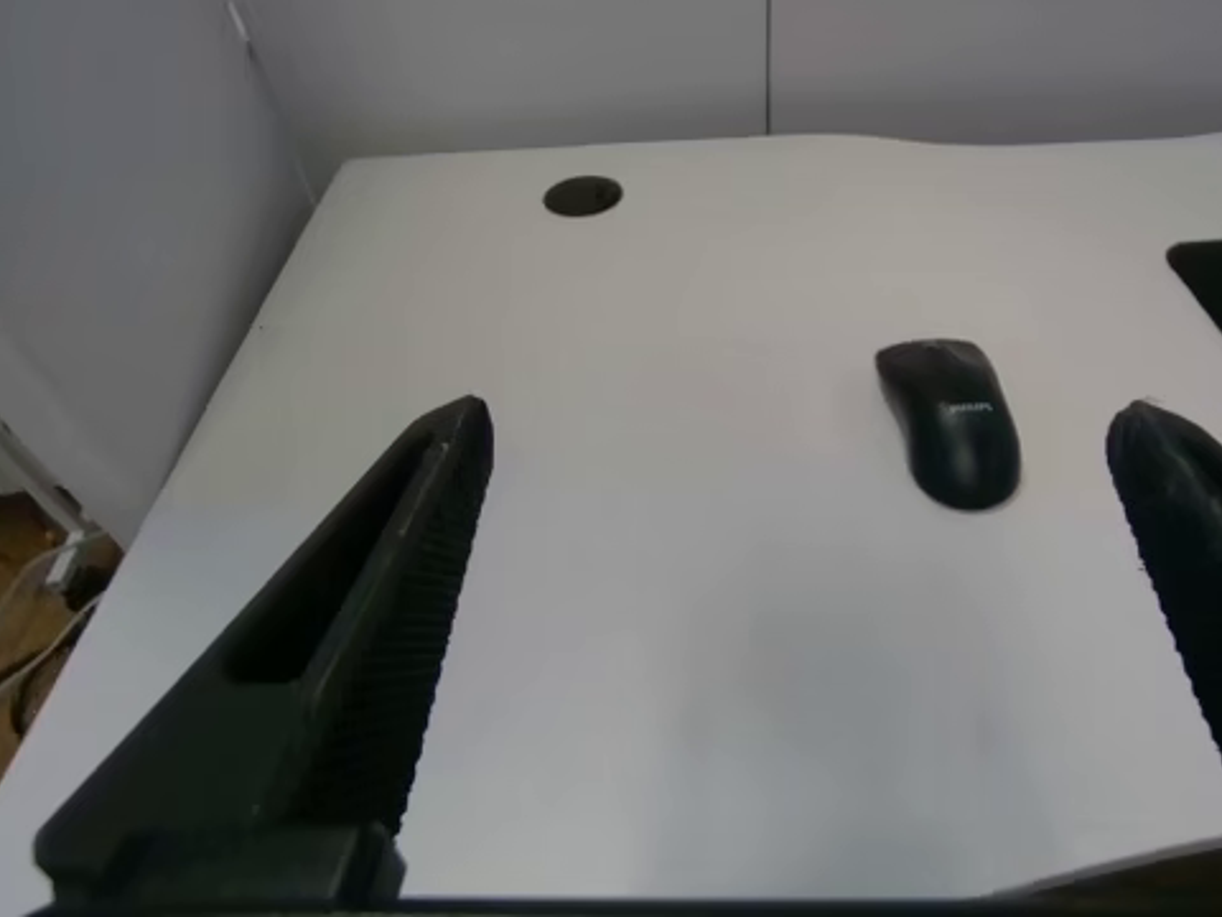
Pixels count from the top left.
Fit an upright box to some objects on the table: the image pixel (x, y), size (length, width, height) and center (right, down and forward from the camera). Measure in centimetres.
1. black computer mouse: [948, 401]; [9.2, 5.0, 3.4]; [16.9, -1.8, 39.6] cm

